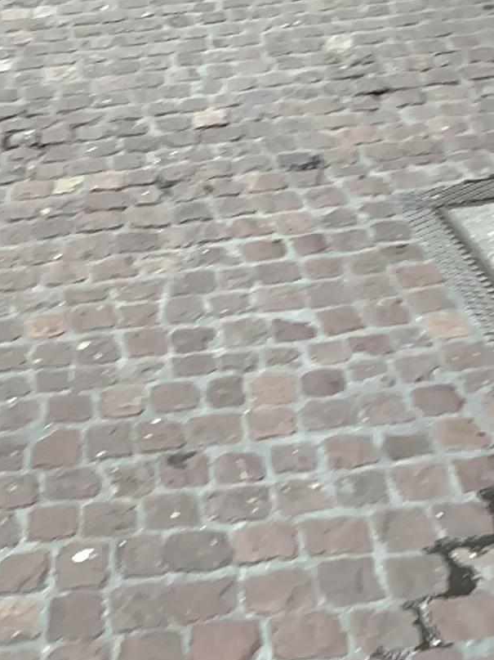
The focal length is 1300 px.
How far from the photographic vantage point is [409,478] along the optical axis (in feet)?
7.48

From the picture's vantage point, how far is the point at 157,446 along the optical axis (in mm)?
2394

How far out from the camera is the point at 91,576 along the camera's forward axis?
2120 mm

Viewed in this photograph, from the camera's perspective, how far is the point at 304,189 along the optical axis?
319cm

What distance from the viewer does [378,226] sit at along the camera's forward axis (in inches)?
119

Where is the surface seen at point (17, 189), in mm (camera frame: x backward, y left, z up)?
(-3281, 584, 357)

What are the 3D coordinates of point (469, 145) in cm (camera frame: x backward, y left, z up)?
(-334, -57, 47)

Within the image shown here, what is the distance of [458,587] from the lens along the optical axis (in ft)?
6.71

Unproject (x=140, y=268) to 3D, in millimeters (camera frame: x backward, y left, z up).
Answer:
(-2915, 241, 137)

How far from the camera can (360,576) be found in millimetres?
2082

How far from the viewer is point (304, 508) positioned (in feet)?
7.32

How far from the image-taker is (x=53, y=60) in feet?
13.1
